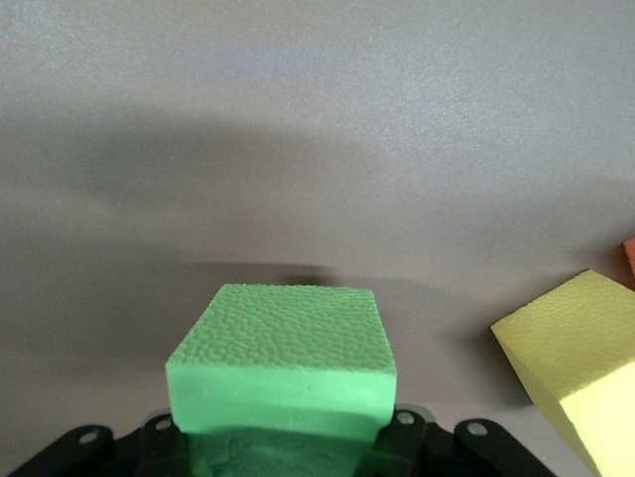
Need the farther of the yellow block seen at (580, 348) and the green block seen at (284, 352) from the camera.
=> the yellow block
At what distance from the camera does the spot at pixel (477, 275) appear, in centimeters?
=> about 19.5 cm
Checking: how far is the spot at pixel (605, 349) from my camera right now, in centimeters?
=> about 15.8 cm
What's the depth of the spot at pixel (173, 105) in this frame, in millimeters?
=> about 166 mm
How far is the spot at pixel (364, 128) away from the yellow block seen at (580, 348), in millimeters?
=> about 134 mm
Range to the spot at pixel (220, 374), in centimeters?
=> about 9.7 cm
